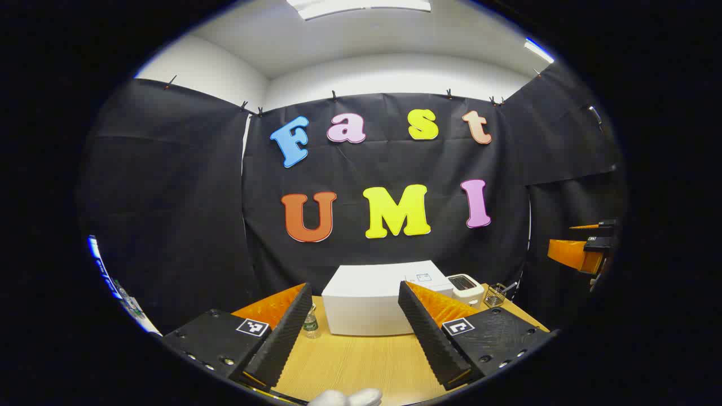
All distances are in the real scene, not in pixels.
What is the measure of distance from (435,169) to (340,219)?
1.956 ft

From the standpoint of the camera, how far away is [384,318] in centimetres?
44.2

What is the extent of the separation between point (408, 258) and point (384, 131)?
31.42 inches

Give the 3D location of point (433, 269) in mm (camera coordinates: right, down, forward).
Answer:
(265, 254, 568)

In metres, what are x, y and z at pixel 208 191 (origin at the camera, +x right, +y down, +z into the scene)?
(-0.767, -0.088, 0.682)

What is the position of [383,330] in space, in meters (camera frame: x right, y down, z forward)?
(0.080, 0.456, 0.449)

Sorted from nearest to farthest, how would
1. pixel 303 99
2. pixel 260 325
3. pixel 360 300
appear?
pixel 260 325 < pixel 360 300 < pixel 303 99

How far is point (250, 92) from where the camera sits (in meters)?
1.091

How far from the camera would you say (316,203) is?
0.922 meters

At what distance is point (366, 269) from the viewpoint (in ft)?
2.102

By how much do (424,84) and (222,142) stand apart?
1.418 meters

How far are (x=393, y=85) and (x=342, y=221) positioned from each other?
1125mm

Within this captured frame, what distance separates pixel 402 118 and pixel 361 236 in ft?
2.646

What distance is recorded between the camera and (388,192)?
0.917m

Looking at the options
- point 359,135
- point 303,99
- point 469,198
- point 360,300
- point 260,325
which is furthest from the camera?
point 303,99

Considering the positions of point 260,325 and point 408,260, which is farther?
point 408,260

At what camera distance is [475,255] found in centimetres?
81.9

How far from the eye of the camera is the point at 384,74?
1.024 metres

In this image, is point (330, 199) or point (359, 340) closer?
point (359, 340)

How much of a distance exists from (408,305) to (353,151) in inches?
36.53

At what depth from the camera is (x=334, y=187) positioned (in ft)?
3.049

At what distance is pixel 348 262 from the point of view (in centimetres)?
87.7

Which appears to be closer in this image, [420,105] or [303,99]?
[420,105]
